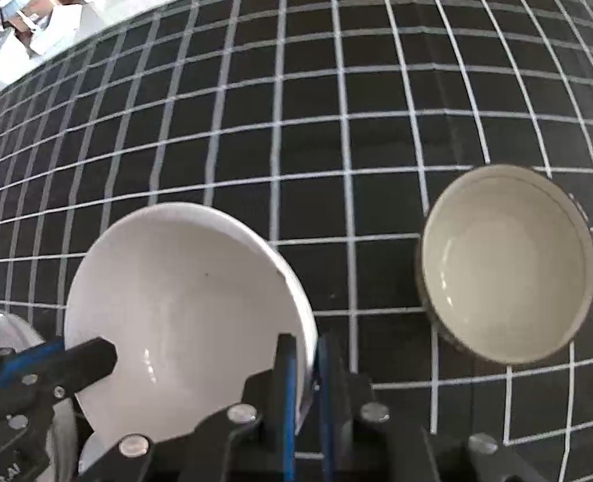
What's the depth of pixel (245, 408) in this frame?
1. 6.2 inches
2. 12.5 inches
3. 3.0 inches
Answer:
3
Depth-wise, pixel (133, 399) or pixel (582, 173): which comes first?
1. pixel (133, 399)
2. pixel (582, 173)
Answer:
1
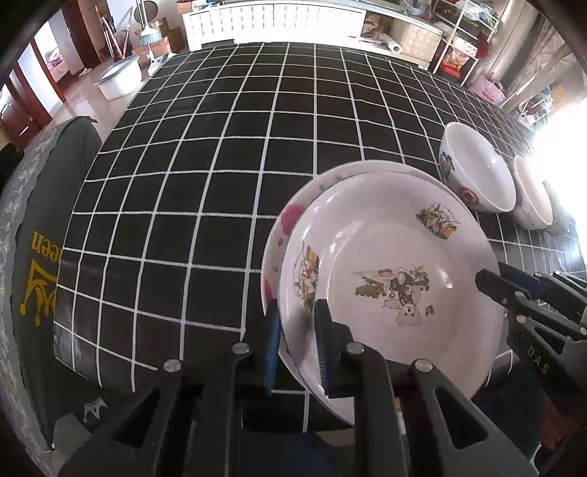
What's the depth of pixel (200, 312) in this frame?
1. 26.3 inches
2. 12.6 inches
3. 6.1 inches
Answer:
3
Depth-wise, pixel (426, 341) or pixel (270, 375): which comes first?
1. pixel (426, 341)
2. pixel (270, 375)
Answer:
2
